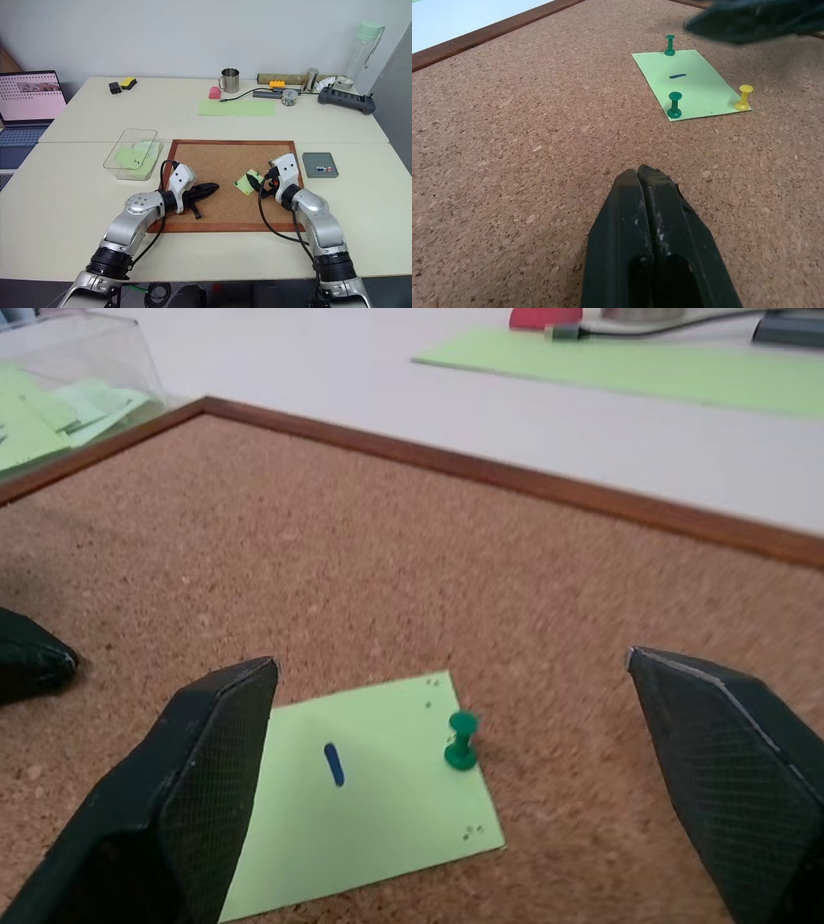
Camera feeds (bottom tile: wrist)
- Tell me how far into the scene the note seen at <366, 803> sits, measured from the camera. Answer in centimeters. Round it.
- 12cm
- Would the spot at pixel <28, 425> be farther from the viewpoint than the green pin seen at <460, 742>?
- yes
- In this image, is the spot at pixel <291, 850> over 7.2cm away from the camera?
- yes
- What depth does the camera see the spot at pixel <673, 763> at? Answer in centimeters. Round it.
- 8cm
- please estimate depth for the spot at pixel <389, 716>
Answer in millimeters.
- 132mm
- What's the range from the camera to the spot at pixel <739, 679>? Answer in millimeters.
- 75mm
